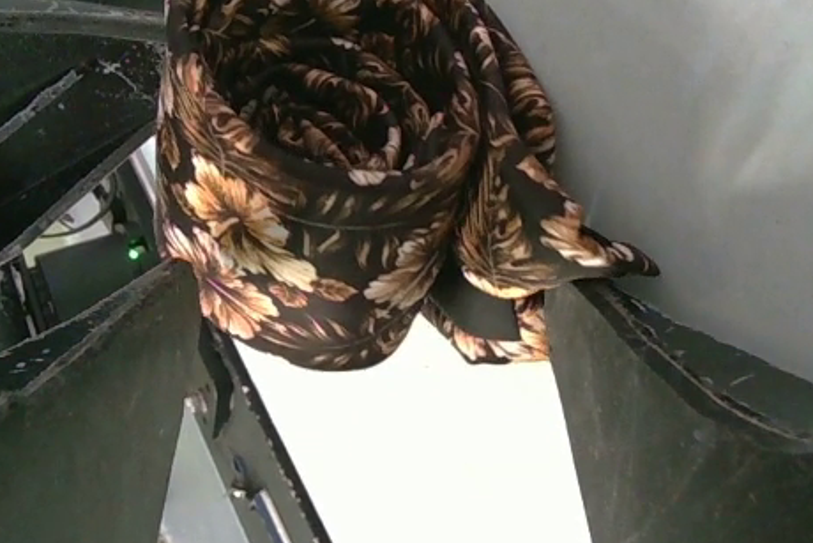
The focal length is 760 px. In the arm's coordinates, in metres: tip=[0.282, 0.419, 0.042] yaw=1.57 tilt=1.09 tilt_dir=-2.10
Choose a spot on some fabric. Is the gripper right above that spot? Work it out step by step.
Fabric: pixel (363, 195)
Where the gripper would land: (368, 269)
Gap right in the picture ≈ 0.016 m
Gap up in the picture ≈ 0.025 m
Picture right, in the arm's axes = (cos(yaw), sin(yaw)) = (cos(1.57), sin(1.57)) = (0.001, 1.000)
Picture up, in the arm's axes = (-sin(yaw), cos(yaw)) = (-1.000, 0.001)
Move = gap right × picture right + gap up × picture up = 0.016 × (0.001, 1.000) + 0.025 × (-1.000, 0.001) = (-0.025, 0.016) m
Goal = tip + move = (0.282, 0.419) + (-0.025, 0.016) = (0.257, 0.435) m
Length of the move = √((-0.025)² + 0.016²) = 0.030 m
Lined up (within 0.02 m)? 0.030 ≥ 0.02, so no
